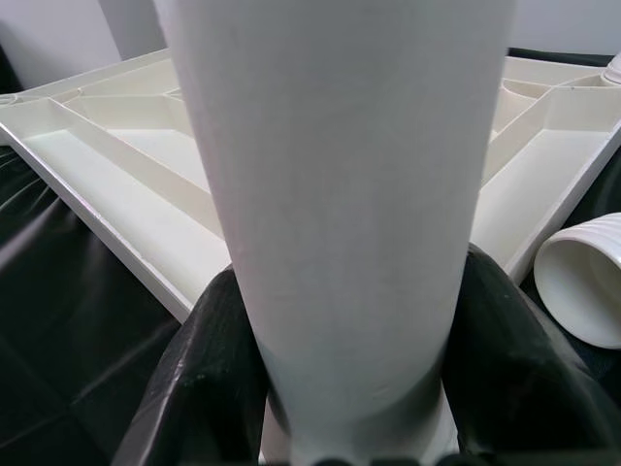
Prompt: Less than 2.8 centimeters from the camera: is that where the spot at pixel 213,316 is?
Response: No.

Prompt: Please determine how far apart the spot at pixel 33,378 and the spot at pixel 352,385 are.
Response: About 19.4 centimeters.

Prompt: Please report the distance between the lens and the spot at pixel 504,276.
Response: About 6.7 centimeters.

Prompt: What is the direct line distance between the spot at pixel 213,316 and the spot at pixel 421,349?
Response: About 3.3 centimeters.

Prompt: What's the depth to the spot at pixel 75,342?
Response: About 20.0 centimeters.

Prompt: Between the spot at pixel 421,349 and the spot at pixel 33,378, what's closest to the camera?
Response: The spot at pixel 421,349.

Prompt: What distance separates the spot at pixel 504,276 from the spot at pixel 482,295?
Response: About 0.8 centimeters.

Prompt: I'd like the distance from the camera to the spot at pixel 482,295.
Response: About 6.2 centimeters.

